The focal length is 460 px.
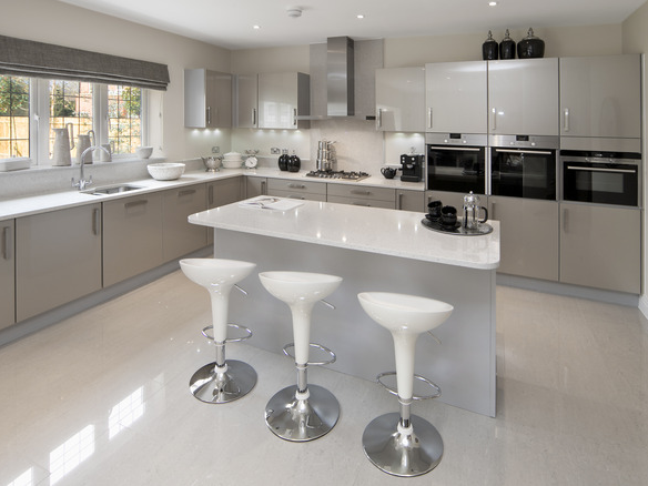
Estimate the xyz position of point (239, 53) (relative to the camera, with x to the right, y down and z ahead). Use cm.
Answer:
(-115, -258, 627)

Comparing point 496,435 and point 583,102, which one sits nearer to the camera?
point 496,435

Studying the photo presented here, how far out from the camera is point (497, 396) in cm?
260

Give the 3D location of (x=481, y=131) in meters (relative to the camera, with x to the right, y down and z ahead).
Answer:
(1.53, -1.09, 4.37)

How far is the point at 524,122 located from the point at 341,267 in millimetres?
2581

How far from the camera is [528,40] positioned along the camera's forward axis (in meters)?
4.19

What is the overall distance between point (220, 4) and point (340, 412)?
11.6 ft

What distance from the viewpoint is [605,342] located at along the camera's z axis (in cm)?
326

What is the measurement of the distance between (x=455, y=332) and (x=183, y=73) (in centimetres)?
462

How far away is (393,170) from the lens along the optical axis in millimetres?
5302

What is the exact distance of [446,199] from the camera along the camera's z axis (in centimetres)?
465

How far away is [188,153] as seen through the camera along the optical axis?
5772 mm

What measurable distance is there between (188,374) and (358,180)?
3.09 meters

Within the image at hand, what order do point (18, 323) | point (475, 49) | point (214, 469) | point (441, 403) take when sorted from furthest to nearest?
1. point (475, 49)
2. point (18, 323)
3. point (441, 403)
4. point (214, 469)

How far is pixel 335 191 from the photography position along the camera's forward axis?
17.1 feet

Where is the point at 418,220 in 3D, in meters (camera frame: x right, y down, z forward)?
(0.62, -0.15, 2.94)

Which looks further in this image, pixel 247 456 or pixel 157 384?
pixel 157 384

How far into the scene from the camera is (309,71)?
5.85m

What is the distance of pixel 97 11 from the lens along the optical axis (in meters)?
4.37

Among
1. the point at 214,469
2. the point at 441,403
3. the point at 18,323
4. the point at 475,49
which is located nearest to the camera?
the point at 214,469

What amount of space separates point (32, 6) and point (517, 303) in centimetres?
485

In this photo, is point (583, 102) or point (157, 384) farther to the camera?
point (583, 102)

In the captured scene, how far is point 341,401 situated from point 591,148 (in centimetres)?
315
